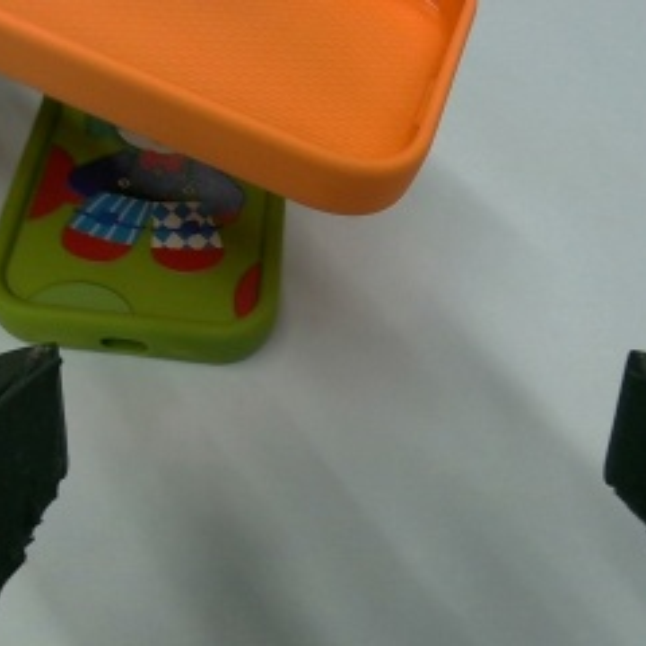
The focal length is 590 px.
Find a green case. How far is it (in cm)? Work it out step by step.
Pixel: (133, 289)
Endpoints: (2, 207), (278, 309)
Apparent span = √((278 − 2)² + (309 − 207)²) = 294 px
Actual span ≈ 7.8 cm
Depth = focal length × actual span / apparent span = 590 × 7.8 / 294 = 15.7 cm
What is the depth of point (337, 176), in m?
0.090
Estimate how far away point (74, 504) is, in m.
0.133
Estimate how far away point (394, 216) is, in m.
0.184
